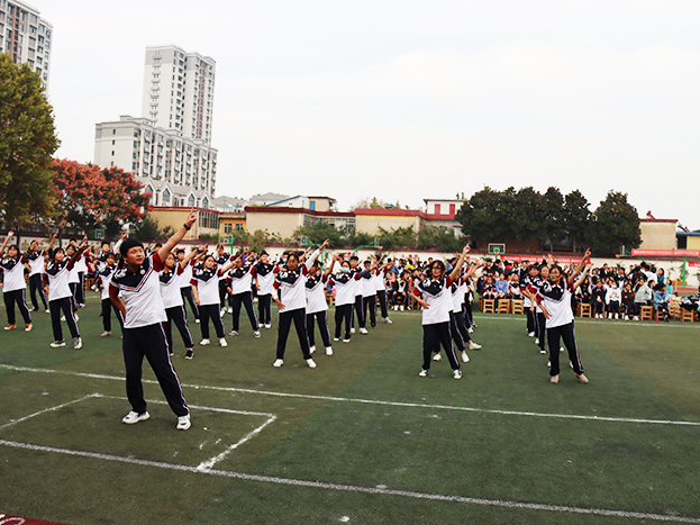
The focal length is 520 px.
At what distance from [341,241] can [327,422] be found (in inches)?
1581

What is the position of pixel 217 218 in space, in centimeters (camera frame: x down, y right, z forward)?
(-526, -1595, 6149)

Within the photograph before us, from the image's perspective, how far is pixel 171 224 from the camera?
55.4 m

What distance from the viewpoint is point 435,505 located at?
3.95 meters

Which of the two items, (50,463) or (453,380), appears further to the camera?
(453,380)

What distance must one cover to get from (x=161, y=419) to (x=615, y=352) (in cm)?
989

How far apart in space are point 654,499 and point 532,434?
1.56m

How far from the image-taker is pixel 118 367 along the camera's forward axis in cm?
844

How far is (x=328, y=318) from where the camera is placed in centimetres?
1672

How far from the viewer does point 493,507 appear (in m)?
3.95

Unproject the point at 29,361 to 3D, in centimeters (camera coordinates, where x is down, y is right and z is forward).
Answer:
(166, -538, 851)

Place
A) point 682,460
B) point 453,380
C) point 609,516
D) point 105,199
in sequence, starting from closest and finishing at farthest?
point 609,516
point 682,460
point 453,380
point 105,199

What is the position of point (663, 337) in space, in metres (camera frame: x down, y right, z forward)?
(2.01, 8.34, 13.95)

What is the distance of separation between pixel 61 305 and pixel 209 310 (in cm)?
284

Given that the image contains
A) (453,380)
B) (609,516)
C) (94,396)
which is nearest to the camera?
(609,516)

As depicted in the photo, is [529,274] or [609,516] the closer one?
[609,516]

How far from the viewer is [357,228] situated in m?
47.1

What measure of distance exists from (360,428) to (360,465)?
1.05 m

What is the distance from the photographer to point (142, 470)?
4428mm

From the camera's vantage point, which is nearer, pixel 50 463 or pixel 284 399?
pixel 50 463

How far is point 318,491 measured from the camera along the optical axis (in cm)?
413

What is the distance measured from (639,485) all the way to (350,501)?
2.52 meters

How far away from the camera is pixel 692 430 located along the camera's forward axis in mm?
6069
